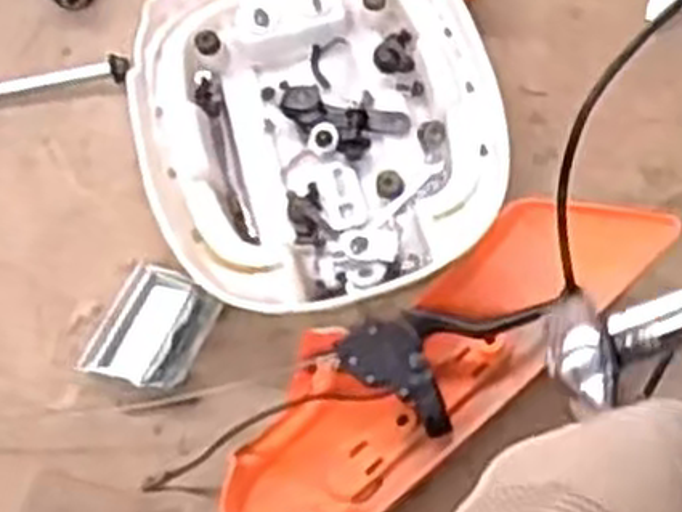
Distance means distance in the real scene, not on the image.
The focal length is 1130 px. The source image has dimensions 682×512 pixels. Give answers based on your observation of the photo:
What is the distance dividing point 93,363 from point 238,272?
0.390 feet

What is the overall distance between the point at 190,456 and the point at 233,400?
4.5 centimetres

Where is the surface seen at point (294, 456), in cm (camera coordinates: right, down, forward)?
(-2.6, 12.9, 78.0)

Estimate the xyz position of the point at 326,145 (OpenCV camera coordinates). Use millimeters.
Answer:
(-9, -89, 915)

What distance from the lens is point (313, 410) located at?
79.6 centimetres

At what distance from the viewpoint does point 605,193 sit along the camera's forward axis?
878mm

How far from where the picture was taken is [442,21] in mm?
957

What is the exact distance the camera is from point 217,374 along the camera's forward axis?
833 mm

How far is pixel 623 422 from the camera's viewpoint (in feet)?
0.929

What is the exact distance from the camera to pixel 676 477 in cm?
26.9

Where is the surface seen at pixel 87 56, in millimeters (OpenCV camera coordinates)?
(-220, -179, 1044)

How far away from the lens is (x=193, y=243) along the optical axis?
0.867 metres

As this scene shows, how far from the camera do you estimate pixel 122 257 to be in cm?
90.9

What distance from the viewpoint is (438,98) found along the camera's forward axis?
919 millimetres
